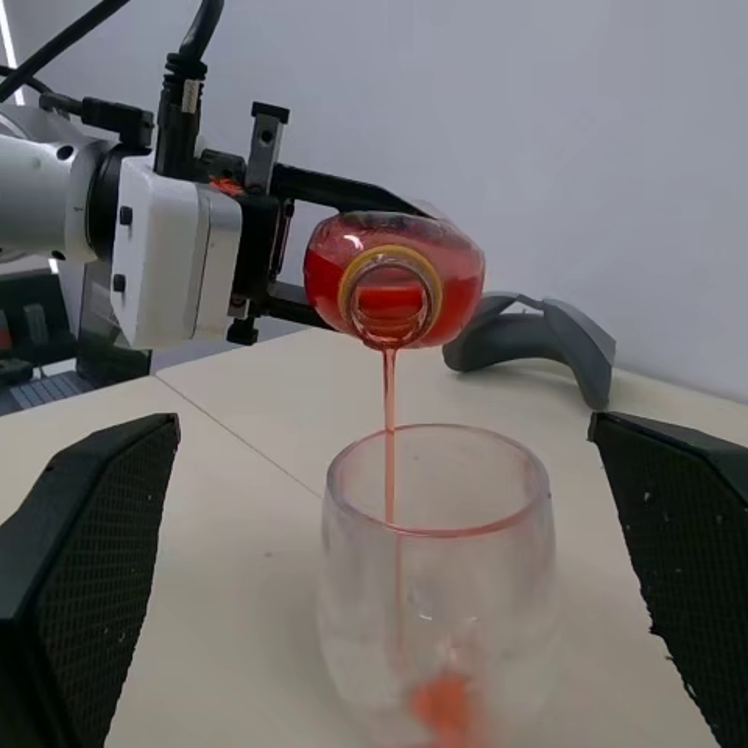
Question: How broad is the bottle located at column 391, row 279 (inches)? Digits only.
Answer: 2

